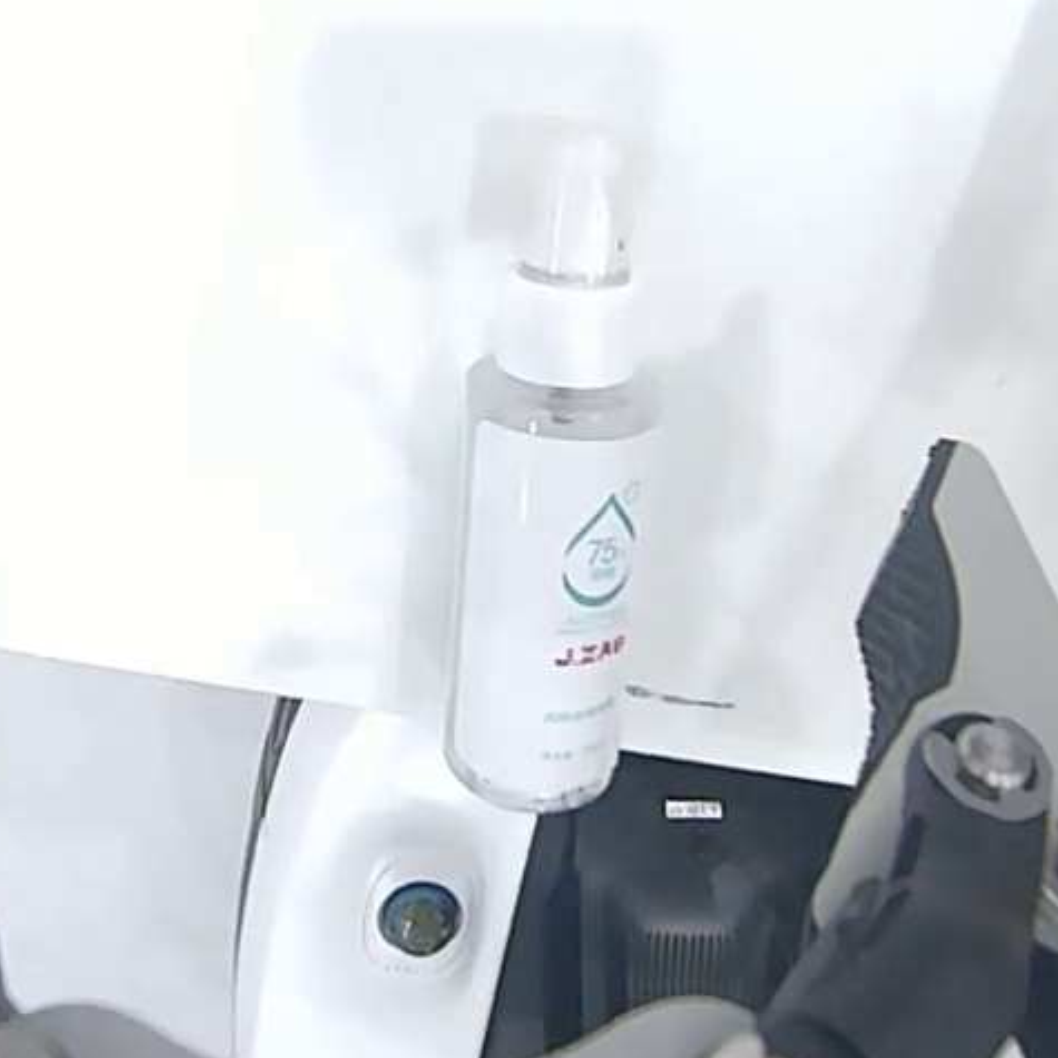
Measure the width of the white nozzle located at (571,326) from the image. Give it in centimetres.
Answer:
2.0 centimetres.
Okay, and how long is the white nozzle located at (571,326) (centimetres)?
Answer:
4.4 centimetres.
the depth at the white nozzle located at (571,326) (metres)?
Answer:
0.195 metres.
